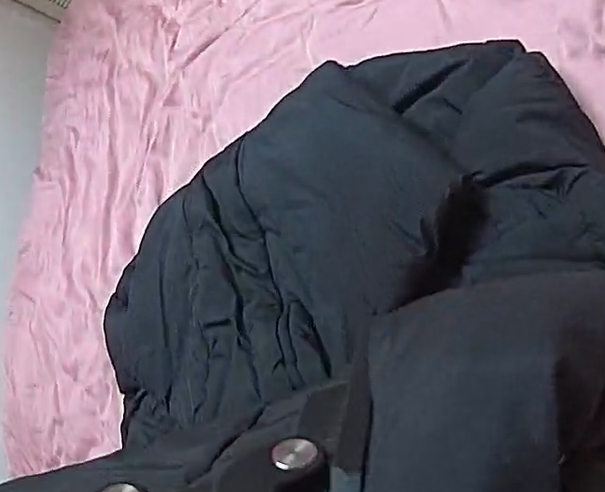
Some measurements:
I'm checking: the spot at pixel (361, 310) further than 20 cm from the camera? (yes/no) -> yes
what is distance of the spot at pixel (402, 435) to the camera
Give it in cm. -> about 9 cm
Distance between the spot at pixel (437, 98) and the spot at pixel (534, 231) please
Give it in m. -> about 0.13 m
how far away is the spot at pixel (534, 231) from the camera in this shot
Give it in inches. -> about 12 in
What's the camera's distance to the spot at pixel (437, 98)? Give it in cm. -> about 39 cm
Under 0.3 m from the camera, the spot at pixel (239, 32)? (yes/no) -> no
